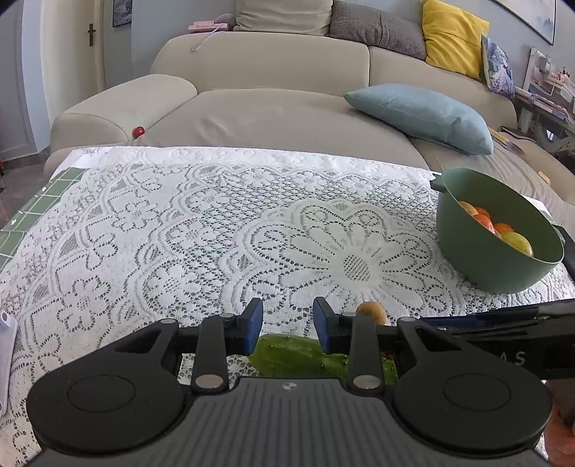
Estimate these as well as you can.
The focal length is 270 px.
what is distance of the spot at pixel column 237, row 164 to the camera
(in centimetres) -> I'd estimate 42.1 cm.
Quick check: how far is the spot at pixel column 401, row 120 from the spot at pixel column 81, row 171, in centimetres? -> About 78.7 cm.
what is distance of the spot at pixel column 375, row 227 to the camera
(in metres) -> Roughly 0.325 m from the viewpoint.
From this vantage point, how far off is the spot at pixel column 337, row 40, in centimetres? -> Depth: 95.0 cm.
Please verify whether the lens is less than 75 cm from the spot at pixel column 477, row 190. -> yes
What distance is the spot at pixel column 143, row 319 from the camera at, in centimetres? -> 19.8 cm.
